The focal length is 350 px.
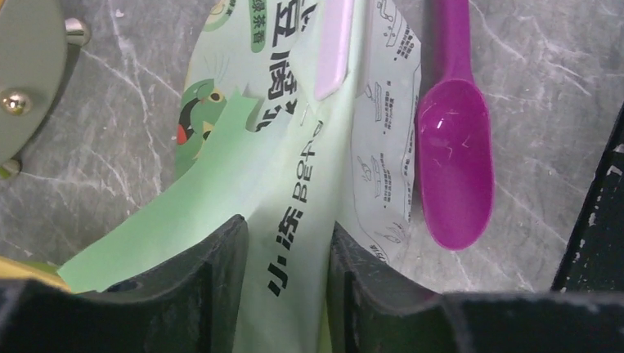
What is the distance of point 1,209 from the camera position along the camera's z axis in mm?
351

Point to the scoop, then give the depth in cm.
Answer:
(455, 172), 26.4 cm

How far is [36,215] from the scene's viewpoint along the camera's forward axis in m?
0.34

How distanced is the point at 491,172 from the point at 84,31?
389 mm

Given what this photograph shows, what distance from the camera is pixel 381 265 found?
95mm

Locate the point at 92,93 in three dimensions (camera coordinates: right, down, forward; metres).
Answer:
(-0.221, -0.083, 0.345)

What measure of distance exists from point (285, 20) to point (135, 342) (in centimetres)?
17.5

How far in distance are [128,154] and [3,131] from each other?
0.10 m

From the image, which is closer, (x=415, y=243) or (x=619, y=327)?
(x=619, y=327)

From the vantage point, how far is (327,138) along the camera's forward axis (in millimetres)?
132

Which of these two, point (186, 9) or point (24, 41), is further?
point (186, 9)

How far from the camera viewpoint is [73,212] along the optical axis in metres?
0.34

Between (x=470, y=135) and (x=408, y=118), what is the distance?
0.06 metres

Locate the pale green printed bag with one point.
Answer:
(240, 172)

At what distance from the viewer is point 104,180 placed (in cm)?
33.8

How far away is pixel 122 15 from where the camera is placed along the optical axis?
1.135 ft

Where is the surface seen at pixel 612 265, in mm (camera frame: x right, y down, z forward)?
(230, 69, 275)

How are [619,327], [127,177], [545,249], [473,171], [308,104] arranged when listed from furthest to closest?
[127,177]
[545,249]
[473,171]
[308,104]
[619,327]

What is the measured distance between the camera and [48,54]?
0.30m

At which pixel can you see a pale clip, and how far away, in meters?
(334, 42), 0.138 meters
